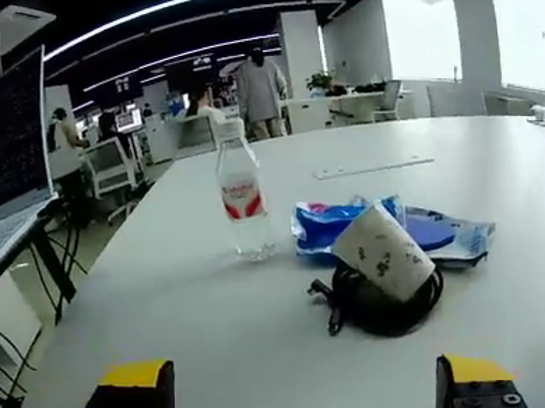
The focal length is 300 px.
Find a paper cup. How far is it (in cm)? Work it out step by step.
Position in the image: (375, 245)
Edges: (365, 276), (408, 234)
Apparent span = sqrt((408 - 365)**2 + (276 - 234)**2) = 60 px
Actual span ~ 5.3 cm
Distance from the camera = focal length * actual span / apparent span = 300 * 5.3 / 60 = 26.5 cm
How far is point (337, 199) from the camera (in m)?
0.513
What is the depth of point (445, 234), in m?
0.345
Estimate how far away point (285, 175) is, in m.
0.670
